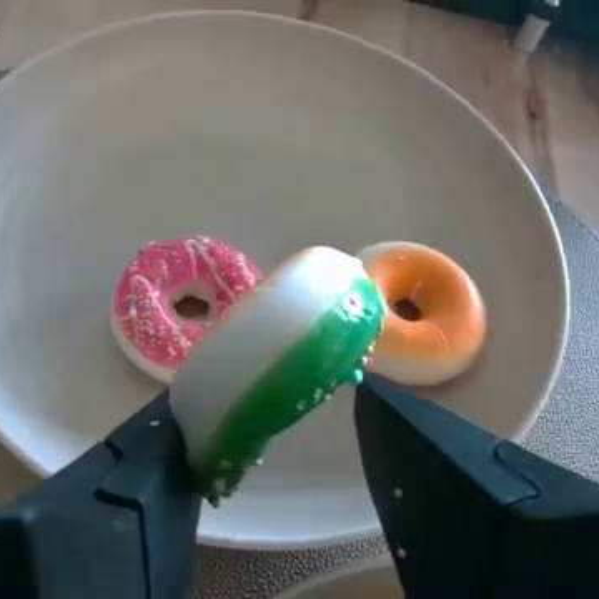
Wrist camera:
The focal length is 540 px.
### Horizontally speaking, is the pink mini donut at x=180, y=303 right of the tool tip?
no

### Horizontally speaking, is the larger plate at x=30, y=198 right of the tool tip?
no

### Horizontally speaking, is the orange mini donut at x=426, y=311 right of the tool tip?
yes

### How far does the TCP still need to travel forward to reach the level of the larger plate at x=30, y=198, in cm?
9.3 cm in the pointing direction.

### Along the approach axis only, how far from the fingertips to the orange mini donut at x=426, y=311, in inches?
2.8 in from the fingertips.

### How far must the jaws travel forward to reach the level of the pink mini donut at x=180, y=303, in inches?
2.7 in in the pointing direction.

